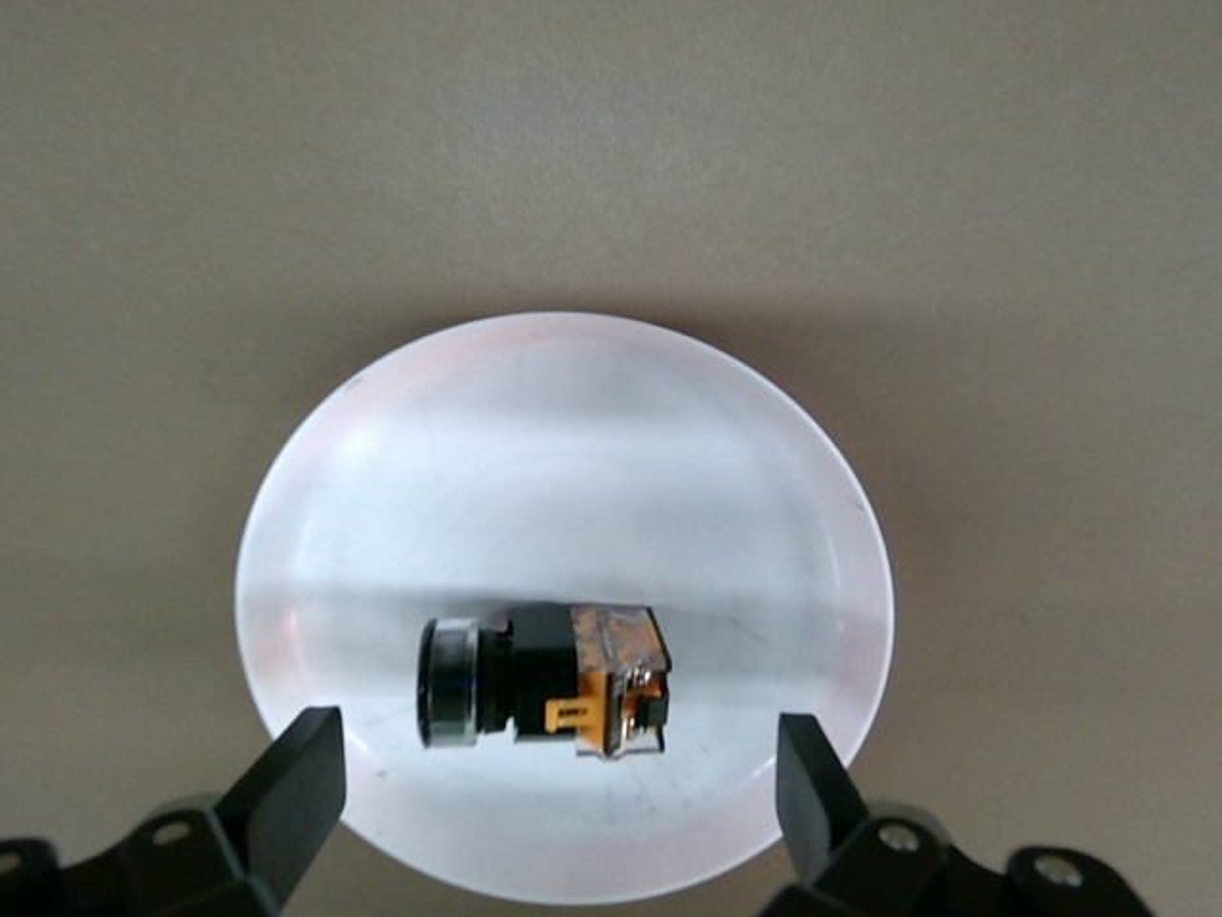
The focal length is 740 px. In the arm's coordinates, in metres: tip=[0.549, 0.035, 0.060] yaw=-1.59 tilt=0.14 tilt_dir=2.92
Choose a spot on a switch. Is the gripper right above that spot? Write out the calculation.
Switch: pixel (545, 681)
Where the gripper would land: (576, 656)
Error right in the picture ≈ -0.008 m
Error up in the picture ≈ -0.005 m
Picture right, in the arm's axes = (cos(yaw), sin(yaw)) = (cos(-1.59), sin(-1.59)) = (-0.019, -1.000)
Picture up, in the arm's axes = (-sin(yaw), cos(yaw)) = (1.000, -0.019)
Move = error right × picture right + error up × picture up = -0.008 × (-0.019, -1.000) + (-0.005) × (1.000, -0.019) = (-0.005, 0.008) m
Target = tip + move = (0.549, 0.035) + (-0.005, 0.008) = (0.544, 0.043) m
Distance to move = √((-0.005)² + 0.008²) = 0.009 m
Lined up (within 0.02 m)? 0.009 < 0.02, so yes
